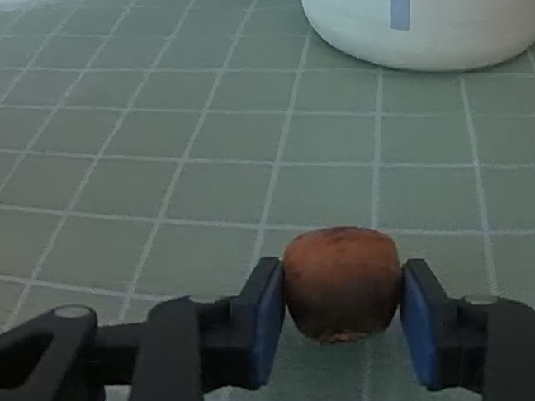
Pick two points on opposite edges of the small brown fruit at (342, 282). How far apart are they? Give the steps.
Real size ~ 2.5 cm
Endpoints: (338, 227), (348, 340)
Apparent size = sqrt((348 - 338)**2 + (340 - 227)**2) = 113 px
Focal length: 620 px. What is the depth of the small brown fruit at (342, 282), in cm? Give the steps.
Depth = focal length * real size / apparent size = 620 * 2.5 / 113 = 13.7 cm
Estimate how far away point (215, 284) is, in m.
0.180
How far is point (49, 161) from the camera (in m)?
0.230
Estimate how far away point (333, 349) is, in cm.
16.0
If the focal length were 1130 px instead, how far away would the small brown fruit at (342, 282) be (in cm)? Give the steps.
Depth = focal length * real size / apparent size = 1130 * 2.5 / 113 = 25.0 cm
